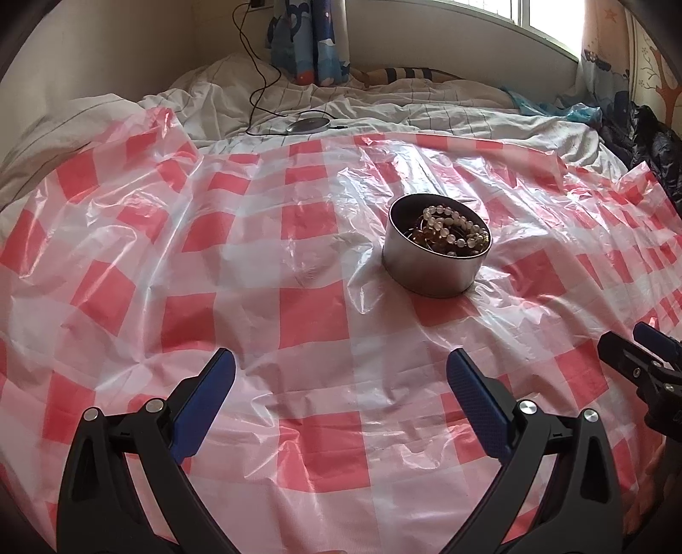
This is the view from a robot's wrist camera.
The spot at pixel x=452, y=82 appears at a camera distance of 71 cm.
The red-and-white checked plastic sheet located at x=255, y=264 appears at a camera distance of 23 cm.
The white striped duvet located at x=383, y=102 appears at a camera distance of 63 cm.
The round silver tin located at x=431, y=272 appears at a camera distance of 20 cm.
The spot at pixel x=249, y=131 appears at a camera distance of 55 cm.
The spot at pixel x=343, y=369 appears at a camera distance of 18 cm.
